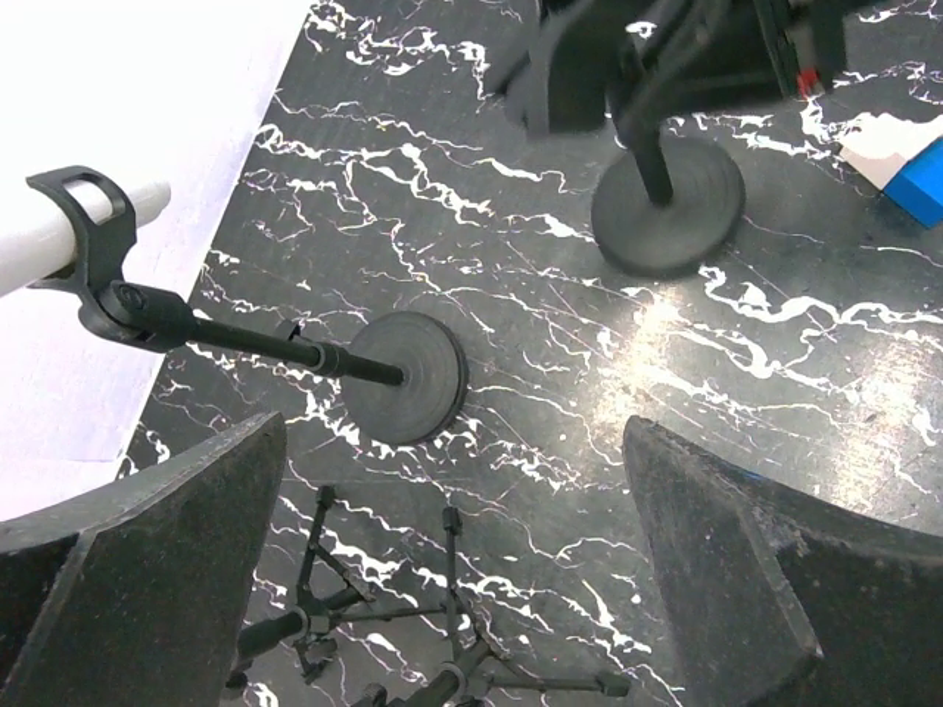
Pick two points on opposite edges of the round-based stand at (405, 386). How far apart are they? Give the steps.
Physical size ≈ 11.1 cm
Endpoints: (405, 312), (405, 444)
Apparent size = 444 - 312 = 132 px
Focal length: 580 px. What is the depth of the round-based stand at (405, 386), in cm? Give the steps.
Depth = focal length × physical size / apparent size = 580 × 11.1 / 132 = 48.8 cm
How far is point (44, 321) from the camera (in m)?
0.49
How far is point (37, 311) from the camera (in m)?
0.48
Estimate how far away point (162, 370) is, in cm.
59.9
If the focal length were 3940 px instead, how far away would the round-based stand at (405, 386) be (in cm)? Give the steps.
Depth = focal length × physical size / apparent size = 3940 × 11.1 / 132 = 331.3 cm
